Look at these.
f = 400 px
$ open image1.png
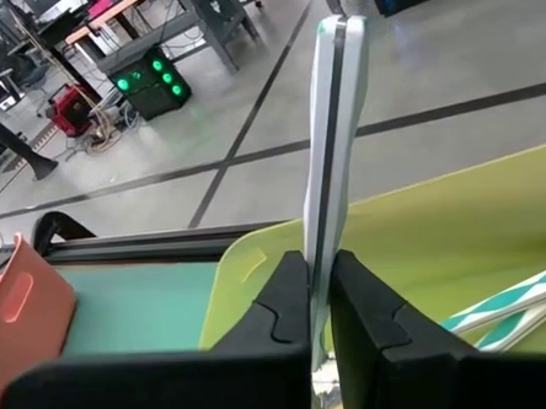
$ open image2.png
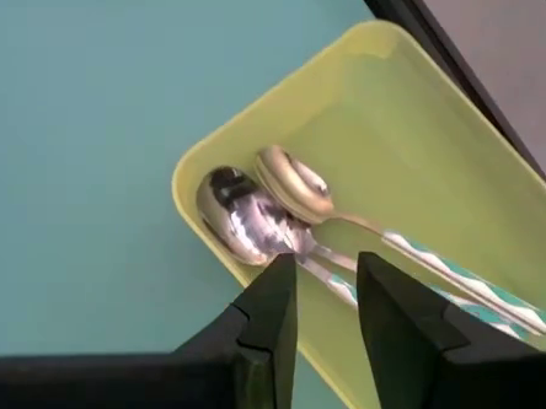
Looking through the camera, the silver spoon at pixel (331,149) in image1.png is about 0.08 metres away.
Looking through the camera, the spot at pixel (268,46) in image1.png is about 3.46 metres away.
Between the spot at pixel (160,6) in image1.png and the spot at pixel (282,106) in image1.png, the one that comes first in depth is the spot at pixel (282,106) in image1.png.
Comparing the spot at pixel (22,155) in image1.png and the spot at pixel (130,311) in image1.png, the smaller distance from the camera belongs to the spot at pixel (130,311) in image1.png.
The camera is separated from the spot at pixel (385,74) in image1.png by 2.17 metres.
